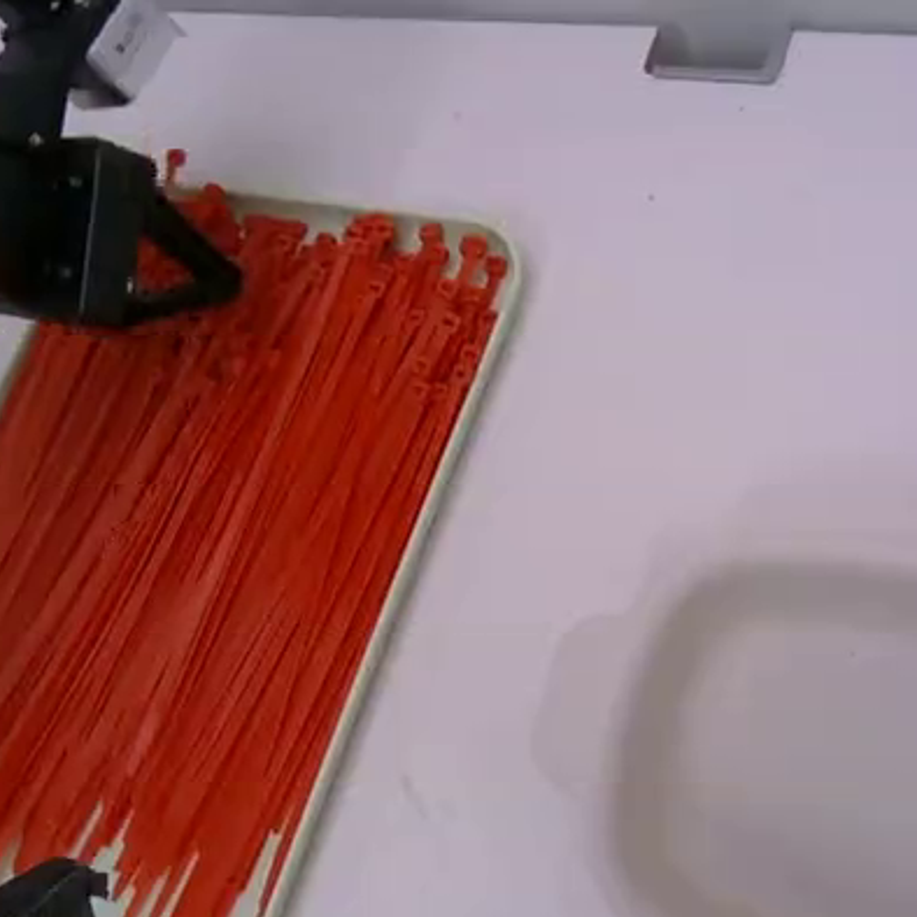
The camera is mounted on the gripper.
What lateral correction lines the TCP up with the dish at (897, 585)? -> 12.2 centimeters to the right or so.
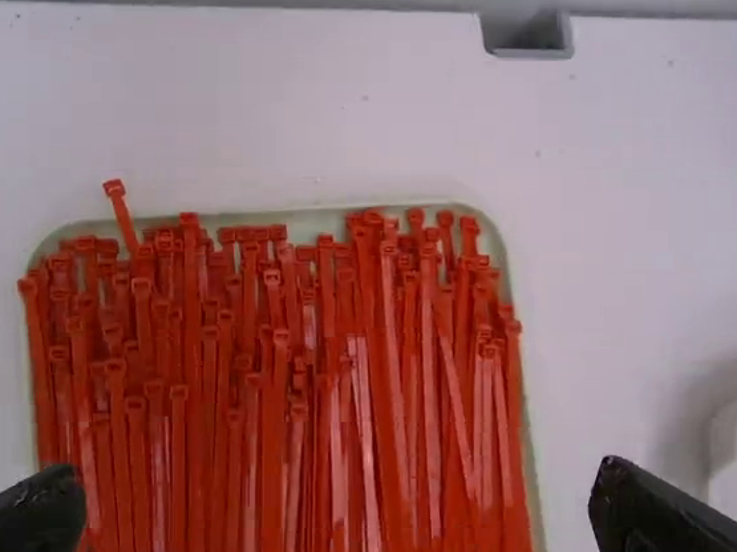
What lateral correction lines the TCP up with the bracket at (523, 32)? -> 13.2 centimeters to the right or so.
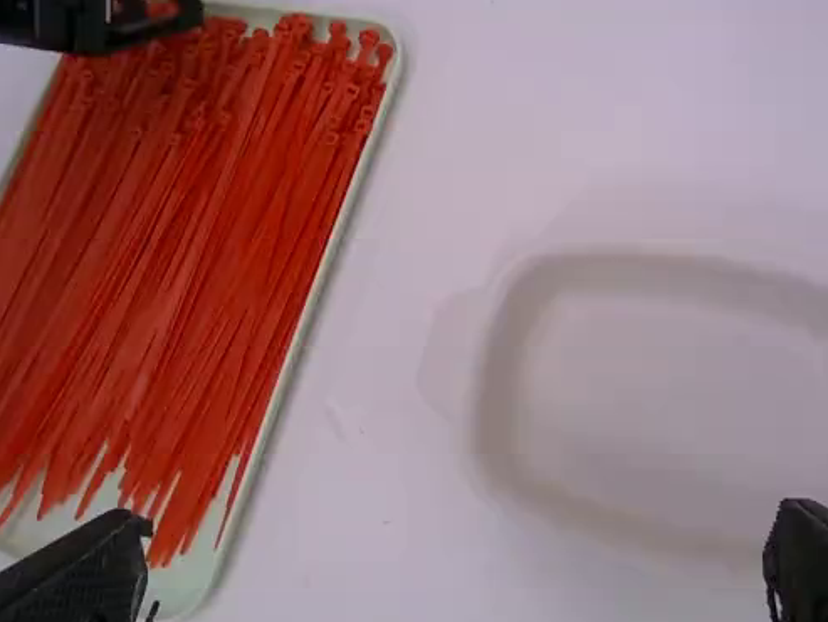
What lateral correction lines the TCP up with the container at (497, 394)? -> 2.0 centimeters to the right or so.
